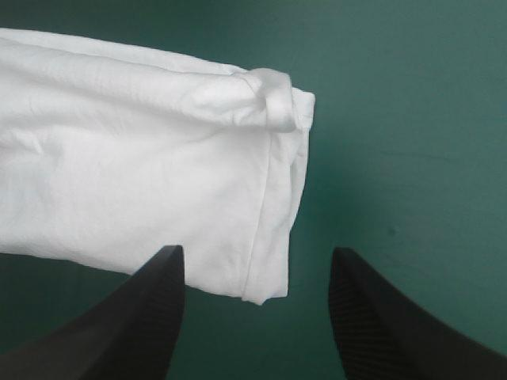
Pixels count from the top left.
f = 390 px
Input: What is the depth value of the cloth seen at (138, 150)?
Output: Roughly 0.253 m
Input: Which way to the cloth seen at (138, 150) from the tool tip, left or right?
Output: Left
